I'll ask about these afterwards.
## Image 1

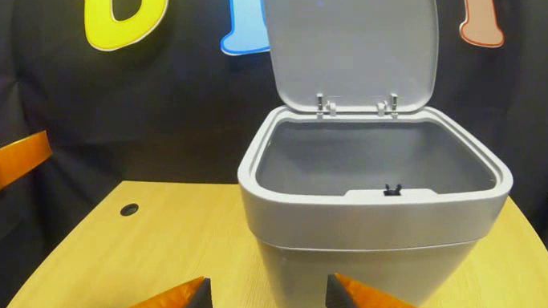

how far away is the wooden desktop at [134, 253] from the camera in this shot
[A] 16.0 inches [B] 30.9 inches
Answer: A
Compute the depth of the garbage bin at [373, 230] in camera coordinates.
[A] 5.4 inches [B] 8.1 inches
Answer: A
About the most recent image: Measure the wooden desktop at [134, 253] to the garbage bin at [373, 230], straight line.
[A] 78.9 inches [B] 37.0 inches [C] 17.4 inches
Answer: C
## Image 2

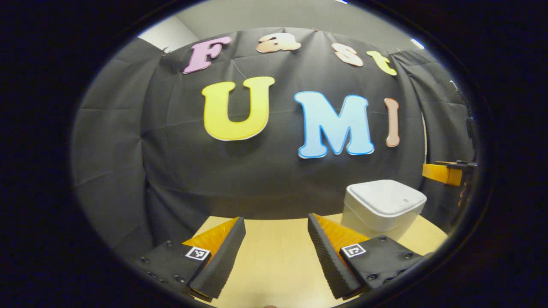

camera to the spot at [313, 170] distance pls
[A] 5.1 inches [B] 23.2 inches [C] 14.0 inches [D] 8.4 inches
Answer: B
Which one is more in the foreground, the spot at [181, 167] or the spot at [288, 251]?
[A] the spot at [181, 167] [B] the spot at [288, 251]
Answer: B
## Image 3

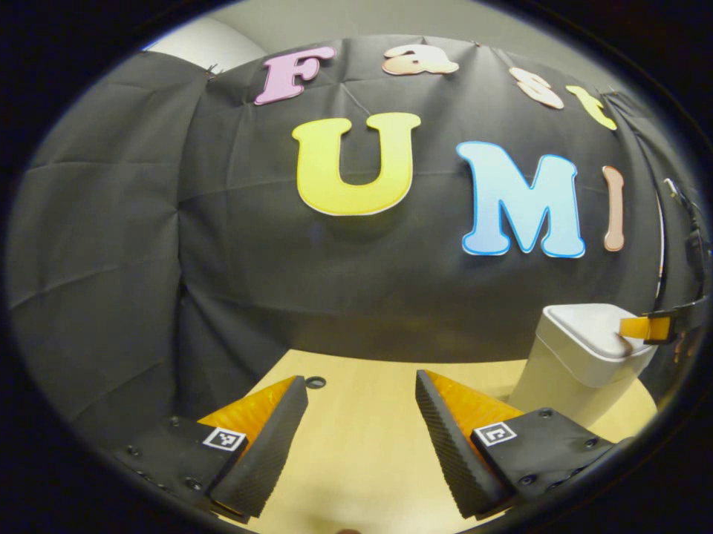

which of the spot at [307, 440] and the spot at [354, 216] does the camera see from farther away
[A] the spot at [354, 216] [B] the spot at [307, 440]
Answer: A
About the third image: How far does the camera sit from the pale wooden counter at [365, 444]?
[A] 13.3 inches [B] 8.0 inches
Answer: A
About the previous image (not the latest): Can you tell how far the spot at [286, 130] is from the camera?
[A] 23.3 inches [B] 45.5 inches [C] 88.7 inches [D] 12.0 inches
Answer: A
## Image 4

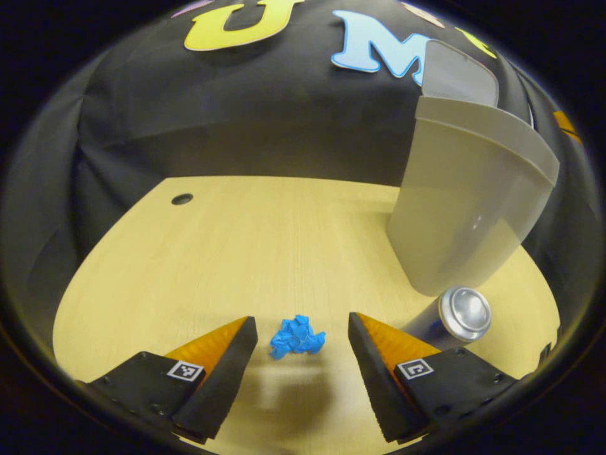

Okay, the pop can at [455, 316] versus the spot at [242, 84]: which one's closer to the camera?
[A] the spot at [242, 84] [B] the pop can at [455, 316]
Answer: B
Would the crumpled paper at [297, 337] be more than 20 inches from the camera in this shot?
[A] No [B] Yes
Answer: A
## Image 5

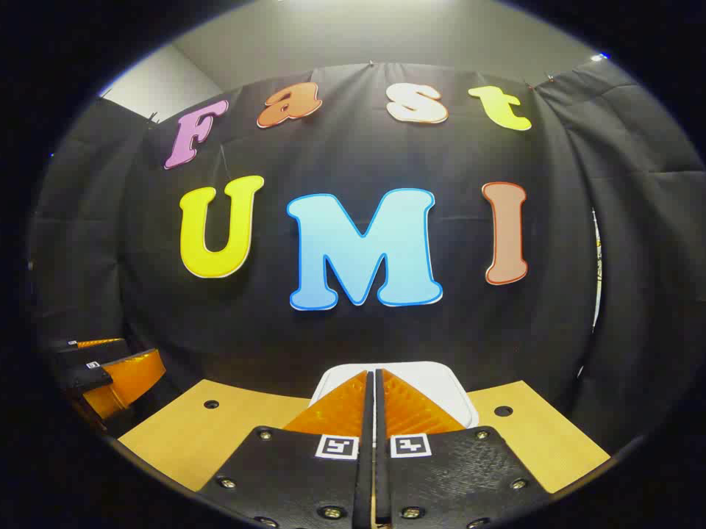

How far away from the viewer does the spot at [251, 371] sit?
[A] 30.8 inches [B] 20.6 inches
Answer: B
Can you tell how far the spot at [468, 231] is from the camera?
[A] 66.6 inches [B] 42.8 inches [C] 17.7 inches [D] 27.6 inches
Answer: C
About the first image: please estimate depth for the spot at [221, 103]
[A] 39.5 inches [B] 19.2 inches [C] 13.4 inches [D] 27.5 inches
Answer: B
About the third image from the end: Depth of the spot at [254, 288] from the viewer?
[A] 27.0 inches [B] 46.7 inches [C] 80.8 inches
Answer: A
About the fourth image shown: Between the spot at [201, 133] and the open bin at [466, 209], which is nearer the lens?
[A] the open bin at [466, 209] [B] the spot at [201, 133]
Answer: A
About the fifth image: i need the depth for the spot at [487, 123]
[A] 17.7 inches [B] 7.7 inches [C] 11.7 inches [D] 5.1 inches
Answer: A
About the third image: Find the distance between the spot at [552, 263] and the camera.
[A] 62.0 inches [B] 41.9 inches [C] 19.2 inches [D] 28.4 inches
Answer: C
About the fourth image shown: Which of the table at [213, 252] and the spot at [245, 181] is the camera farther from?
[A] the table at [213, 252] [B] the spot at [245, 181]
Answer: B
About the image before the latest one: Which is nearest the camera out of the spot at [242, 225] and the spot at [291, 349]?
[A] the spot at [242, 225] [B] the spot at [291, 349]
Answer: B
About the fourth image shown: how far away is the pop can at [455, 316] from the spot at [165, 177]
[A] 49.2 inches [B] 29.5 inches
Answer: B
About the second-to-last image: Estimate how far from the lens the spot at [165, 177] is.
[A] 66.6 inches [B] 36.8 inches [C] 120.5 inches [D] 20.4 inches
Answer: D
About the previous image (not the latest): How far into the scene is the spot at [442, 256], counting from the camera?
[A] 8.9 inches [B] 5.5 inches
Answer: A
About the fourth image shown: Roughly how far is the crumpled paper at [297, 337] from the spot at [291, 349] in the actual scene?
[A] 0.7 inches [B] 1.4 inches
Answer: A
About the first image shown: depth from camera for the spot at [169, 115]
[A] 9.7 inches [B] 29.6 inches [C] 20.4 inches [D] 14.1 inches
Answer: C
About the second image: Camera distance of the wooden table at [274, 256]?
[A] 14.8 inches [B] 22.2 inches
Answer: A
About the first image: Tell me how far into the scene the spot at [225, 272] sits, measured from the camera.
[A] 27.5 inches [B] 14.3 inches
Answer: B
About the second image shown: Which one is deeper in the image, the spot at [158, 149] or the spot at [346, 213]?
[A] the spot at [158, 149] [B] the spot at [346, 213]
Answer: A
